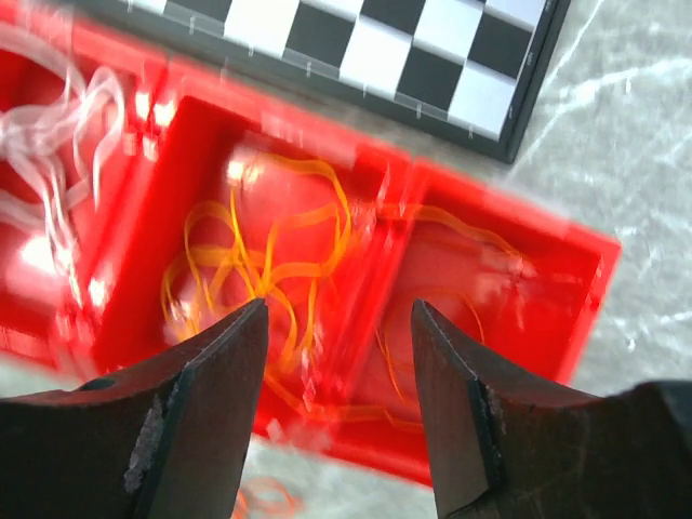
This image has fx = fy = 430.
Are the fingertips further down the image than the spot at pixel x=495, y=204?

Yes.

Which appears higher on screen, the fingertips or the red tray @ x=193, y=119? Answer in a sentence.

In the 2D image, the red tray @ x=193, y=119 appears higher than the fingertips.

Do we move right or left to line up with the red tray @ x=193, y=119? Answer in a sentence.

The lateral correction needed for the red tray @ x=193, y=119 is to the left.

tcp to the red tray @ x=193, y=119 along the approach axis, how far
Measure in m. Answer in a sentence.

The remaining forward travel before the fingers are even with the red tray @ x=193, y=119 is 0.103 metres.

